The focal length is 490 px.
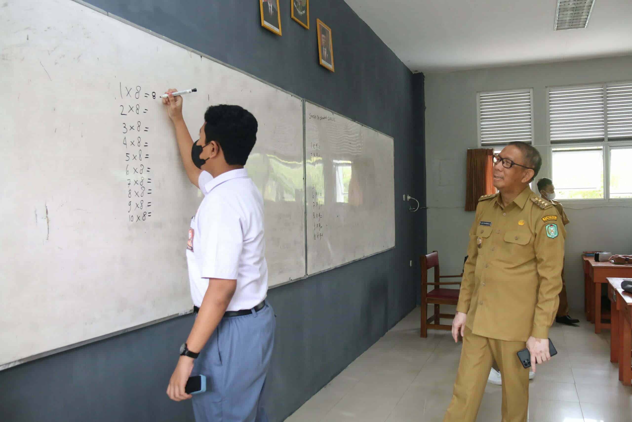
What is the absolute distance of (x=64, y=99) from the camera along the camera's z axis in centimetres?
147

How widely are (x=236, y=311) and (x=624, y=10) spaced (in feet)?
15.3

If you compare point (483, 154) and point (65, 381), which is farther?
point (483, 154)

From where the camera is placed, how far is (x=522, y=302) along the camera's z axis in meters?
2.25

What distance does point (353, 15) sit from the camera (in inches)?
165

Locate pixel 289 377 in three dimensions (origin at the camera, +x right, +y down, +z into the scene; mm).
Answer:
(-160, 1008, 2965)

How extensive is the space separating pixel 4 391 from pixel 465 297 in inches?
79.0

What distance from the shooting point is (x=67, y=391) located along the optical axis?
1505mm

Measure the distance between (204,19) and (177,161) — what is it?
69cm

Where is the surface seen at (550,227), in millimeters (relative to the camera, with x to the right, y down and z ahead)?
(1036, 71, 2152)

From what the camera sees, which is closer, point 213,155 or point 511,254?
point 213,155

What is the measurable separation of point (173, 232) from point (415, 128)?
5.06 m

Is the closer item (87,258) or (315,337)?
(87,258)

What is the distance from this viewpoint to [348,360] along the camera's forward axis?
12.9 feet

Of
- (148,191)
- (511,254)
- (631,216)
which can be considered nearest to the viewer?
(148,191)

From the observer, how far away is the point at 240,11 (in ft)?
7.97

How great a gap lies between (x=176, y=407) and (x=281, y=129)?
154 cm

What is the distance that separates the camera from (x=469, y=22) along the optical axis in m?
4.61

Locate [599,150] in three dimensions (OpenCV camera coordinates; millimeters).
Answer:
(3502, -742, 6031)

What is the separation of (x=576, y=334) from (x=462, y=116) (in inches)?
118

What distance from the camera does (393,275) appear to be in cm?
529

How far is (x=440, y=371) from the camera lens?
3.81 meters

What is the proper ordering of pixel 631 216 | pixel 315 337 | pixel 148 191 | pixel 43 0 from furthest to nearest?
pixel 631 216, pixel 315 337, pixel 148 191, pixel 43 0
